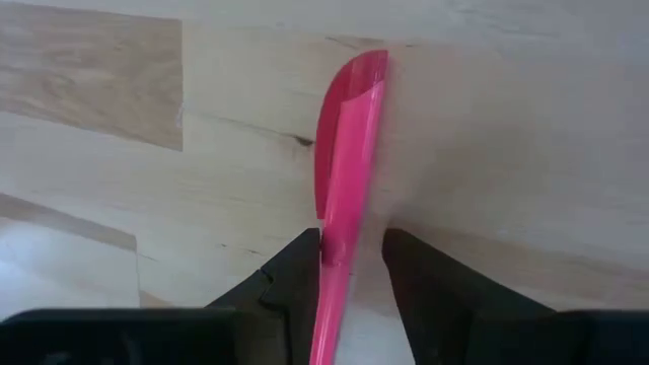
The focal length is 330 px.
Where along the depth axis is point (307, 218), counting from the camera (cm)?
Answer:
10.8 cm
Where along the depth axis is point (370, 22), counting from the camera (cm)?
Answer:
8.7 cm
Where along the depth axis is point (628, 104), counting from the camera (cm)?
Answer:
7.7 cm
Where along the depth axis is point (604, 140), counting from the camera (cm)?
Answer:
8.0 cm
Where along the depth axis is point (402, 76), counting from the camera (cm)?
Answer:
8.9 cm
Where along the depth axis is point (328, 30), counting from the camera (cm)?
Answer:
9.1 cm
